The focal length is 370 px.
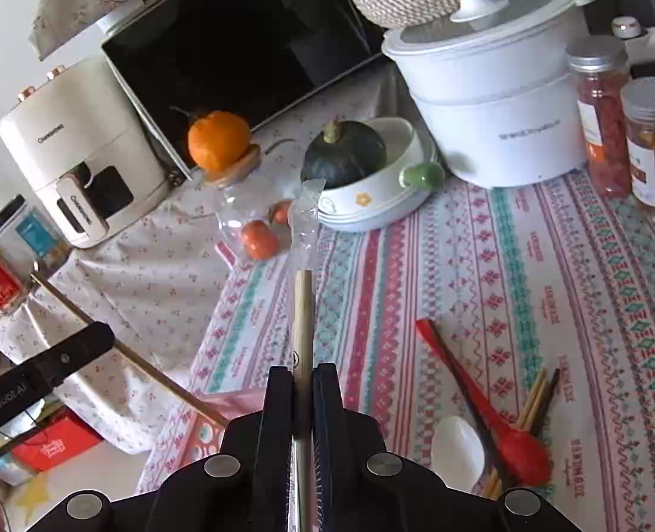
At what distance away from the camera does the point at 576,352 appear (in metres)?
0.29

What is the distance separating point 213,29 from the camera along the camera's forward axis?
0.56m

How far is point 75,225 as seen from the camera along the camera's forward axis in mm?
685

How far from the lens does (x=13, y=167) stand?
2.695 ft

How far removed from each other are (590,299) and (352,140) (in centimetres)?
31.2

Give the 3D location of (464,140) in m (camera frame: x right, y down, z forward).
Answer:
(0.145, -0.131, 0.436)

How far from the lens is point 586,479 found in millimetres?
220

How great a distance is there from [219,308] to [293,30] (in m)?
0.42

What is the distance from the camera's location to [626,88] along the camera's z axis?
0.924 ft

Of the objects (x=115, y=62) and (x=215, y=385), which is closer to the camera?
(x=215, y=385)

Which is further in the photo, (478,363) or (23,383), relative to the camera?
(478,363)

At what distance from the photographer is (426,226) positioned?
0.48 meters

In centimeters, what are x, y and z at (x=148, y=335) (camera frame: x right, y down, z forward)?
(-34.2, 13.5, 79.1)

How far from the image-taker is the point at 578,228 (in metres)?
0.37

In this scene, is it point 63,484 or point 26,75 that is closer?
point 26,75

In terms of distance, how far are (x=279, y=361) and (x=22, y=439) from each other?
0.88 m

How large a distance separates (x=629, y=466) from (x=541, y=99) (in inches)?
12.62

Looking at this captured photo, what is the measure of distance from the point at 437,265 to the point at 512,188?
0.13m

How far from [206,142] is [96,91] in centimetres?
29.0

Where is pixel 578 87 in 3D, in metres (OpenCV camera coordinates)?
(0.229, -0.158, 0.327)

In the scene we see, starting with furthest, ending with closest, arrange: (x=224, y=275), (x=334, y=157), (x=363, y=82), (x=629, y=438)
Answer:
(x=224, y=275) > (x=363, y=82) > (x=334, y=157) > (x=629, y=438)

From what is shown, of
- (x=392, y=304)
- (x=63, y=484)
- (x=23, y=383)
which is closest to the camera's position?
(x=23, y=383)

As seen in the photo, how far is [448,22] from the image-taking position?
416 millimetres
